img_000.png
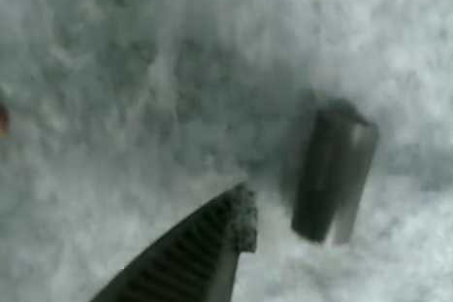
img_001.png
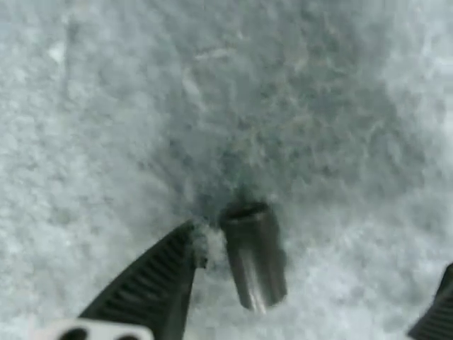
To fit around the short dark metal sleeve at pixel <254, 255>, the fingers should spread 0.022 m.
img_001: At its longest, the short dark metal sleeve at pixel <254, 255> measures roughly 0.041 m.
